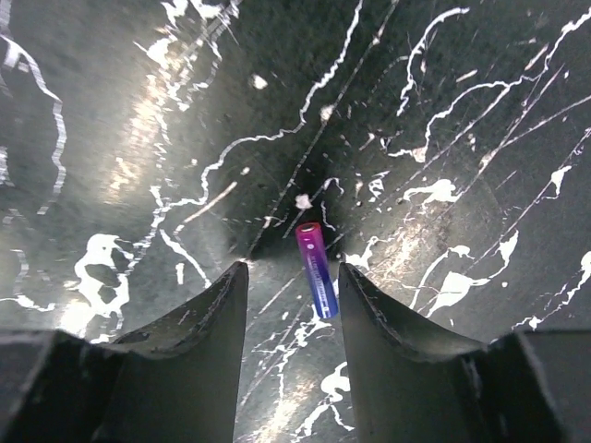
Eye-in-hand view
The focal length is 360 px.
How far is the surface at (352, 412) from me, looking through this camera? The depth is 7.7 in.
please estimate depth for the surface at (491, 269) Roughly 6.3 in.
For this image, determine the depth of the surface at (110, 41). Approximately 5.0 in.
Camera-wise, the surface at (228, 368) or the surface at (2, 115), which is closer? The surface at (228, 368), by the look of it.
